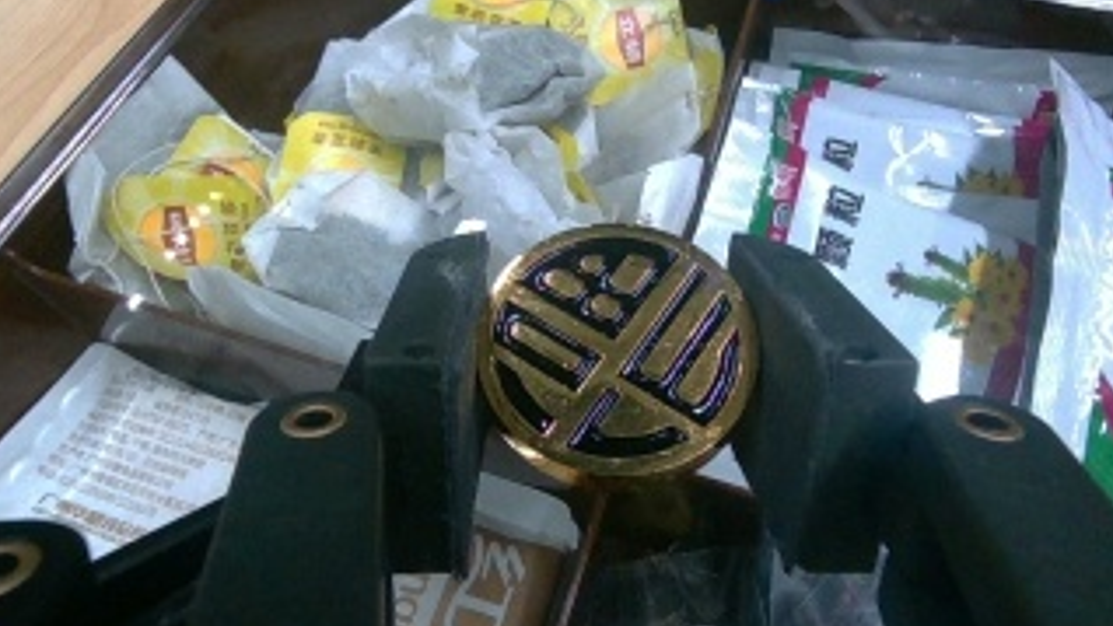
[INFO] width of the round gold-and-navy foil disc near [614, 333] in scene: 2.8 centimetres
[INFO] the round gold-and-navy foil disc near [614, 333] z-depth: 7.8 centimetres
